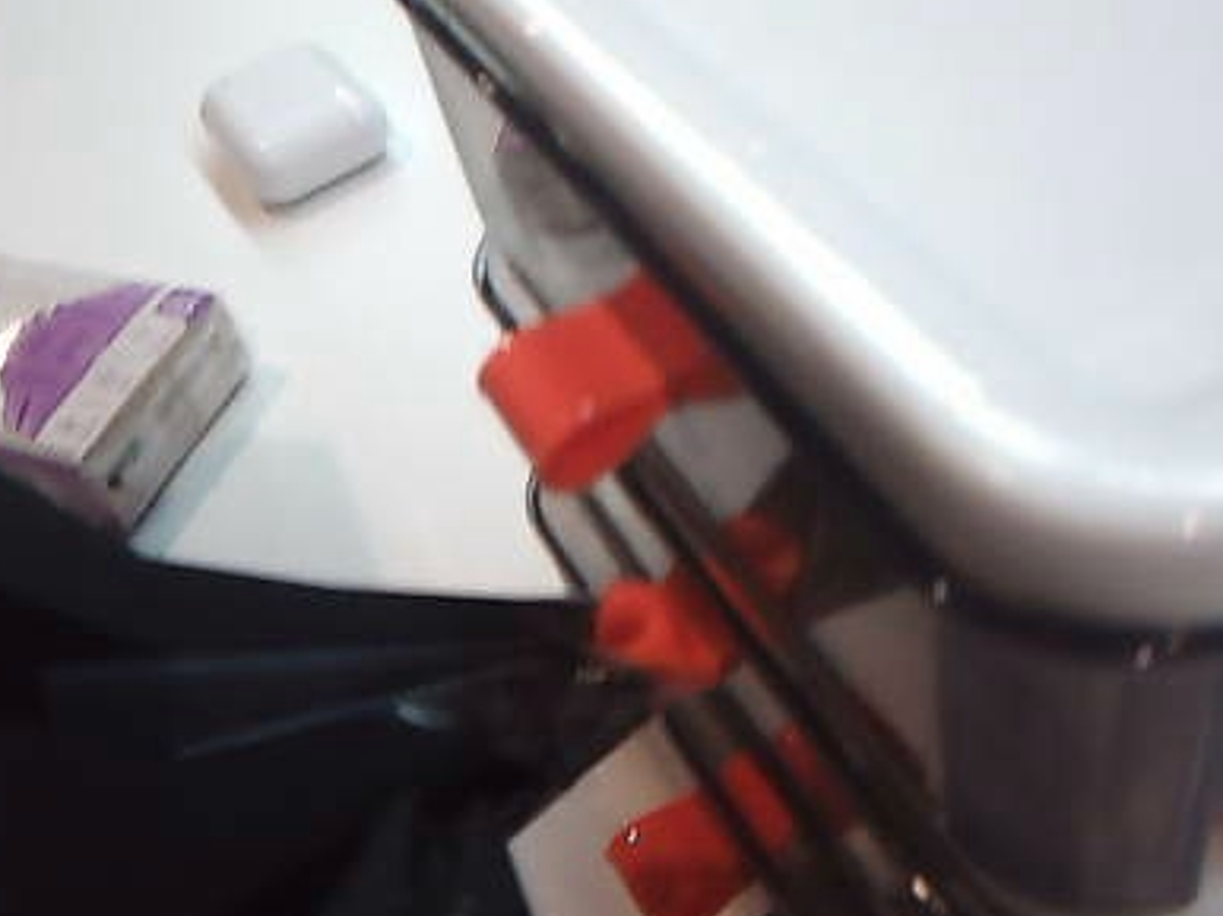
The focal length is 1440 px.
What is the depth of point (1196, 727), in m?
0.10
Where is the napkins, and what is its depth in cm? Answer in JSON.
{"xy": [74, 369], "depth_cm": 31.8}
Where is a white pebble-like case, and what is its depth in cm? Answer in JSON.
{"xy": [289, 125], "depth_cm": 38.9}
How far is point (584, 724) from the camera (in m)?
0.17
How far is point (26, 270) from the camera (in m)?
0.35
